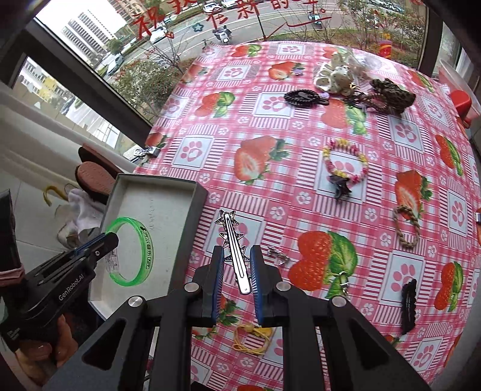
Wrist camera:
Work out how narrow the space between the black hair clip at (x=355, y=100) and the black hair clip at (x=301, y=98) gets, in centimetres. 3.1 centimeters.
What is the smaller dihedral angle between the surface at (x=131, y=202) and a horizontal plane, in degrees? 2°.
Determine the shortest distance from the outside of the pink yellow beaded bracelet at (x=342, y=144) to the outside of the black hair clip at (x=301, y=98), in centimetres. 8.2 centimeters.
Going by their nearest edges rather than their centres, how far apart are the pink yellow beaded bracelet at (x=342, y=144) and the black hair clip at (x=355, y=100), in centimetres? 8.5 centimeters.
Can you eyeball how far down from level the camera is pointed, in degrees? 64°.
